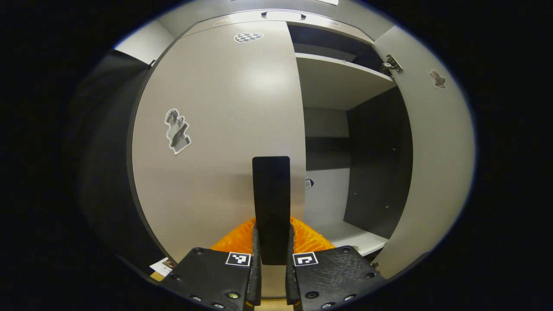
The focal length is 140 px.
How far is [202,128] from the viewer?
0.445 ft

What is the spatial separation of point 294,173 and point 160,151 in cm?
16.9

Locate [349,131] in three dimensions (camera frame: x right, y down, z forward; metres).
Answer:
(0.251, -0.097, 0.406)

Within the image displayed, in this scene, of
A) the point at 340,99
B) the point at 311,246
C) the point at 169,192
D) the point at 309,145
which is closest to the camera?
the point at 311,246

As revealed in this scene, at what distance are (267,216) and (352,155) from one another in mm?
399

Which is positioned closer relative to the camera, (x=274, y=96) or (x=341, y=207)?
(x=274, y=96)

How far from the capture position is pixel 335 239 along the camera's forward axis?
29.0 cm

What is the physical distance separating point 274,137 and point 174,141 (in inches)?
4.68

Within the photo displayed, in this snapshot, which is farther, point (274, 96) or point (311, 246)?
point (274, 96)

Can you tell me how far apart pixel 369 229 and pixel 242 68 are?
484 mm

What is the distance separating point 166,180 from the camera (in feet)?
0.430

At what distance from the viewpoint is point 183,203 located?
0.134m

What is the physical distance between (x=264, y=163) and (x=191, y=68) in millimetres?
189

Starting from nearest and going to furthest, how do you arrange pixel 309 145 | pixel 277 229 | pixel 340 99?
pixel 277 229, pixel 340 99, pixel 309 145

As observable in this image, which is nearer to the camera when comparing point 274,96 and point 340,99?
point 274,96

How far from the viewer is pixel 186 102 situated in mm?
133

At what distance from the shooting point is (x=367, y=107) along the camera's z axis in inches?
11.71

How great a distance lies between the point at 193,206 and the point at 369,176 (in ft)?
1.293

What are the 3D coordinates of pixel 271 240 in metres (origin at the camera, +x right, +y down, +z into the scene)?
(-0.003, 0.082, 0.100)

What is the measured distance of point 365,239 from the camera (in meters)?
0.232

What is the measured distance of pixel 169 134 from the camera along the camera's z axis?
13.0 cm

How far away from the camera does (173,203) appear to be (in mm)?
132

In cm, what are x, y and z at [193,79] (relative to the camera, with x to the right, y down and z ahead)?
(-10.7, -11.7, 13.3)
